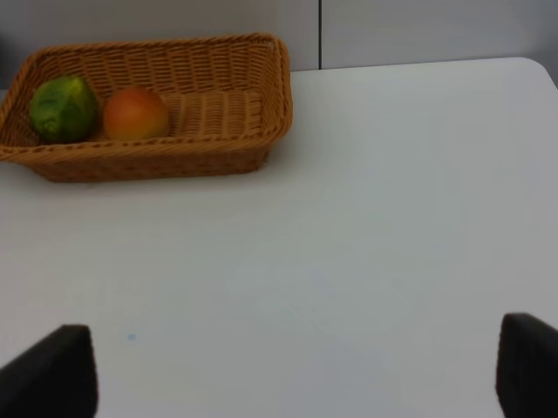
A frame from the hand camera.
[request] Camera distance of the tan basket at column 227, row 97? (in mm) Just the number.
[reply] 629
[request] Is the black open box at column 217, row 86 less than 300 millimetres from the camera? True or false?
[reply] Not in frame
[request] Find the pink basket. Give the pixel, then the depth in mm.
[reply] Not visible
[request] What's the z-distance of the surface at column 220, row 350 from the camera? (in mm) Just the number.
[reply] 410
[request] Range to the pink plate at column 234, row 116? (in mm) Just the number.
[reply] Not visible
